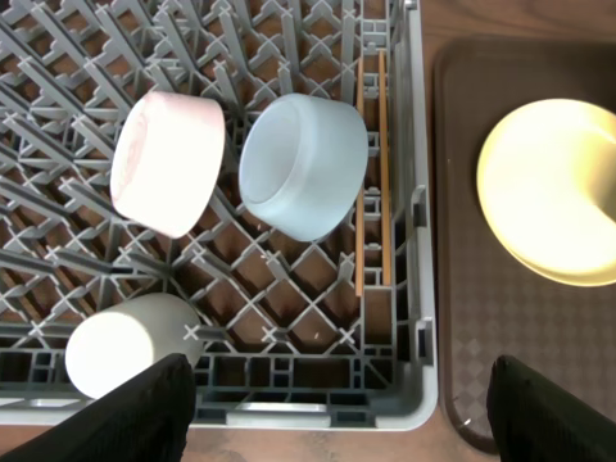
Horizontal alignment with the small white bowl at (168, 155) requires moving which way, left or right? left
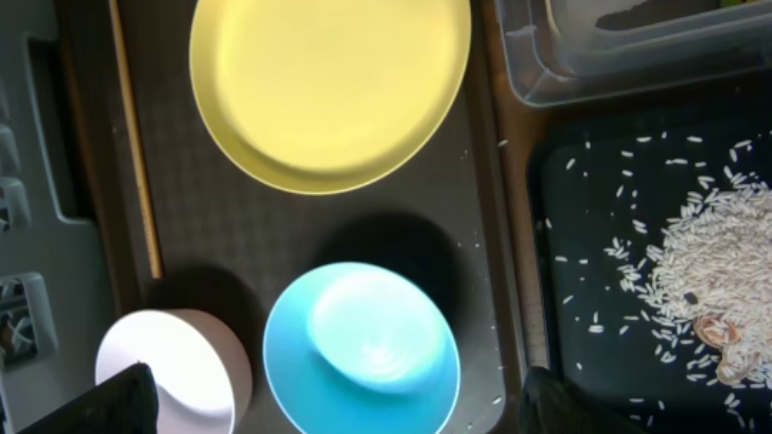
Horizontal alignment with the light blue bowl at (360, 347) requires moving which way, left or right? right
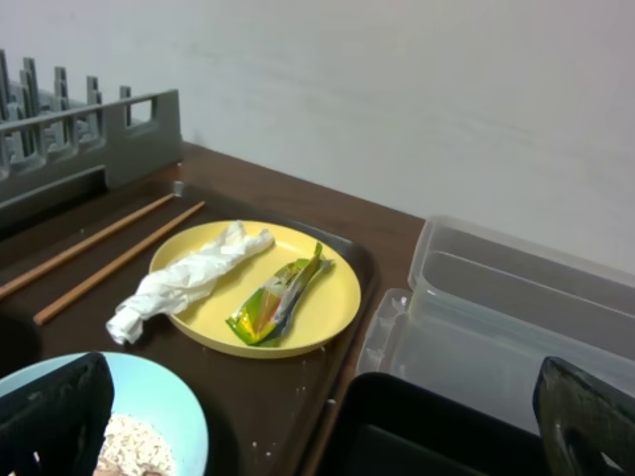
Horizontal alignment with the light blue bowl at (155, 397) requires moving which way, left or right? left
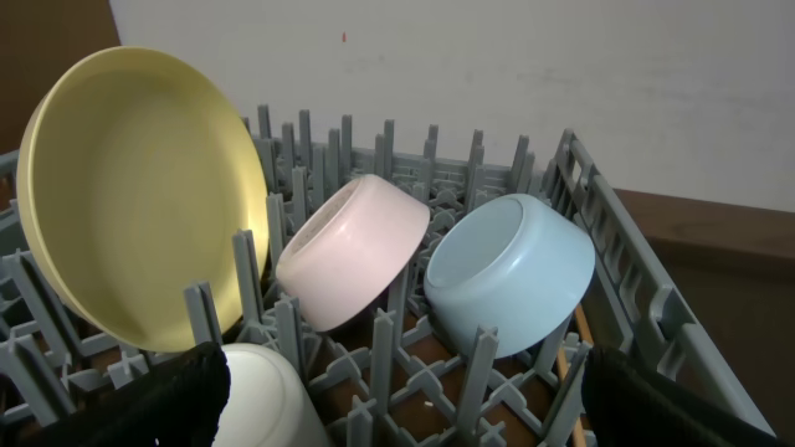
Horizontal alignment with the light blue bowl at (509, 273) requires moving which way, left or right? right
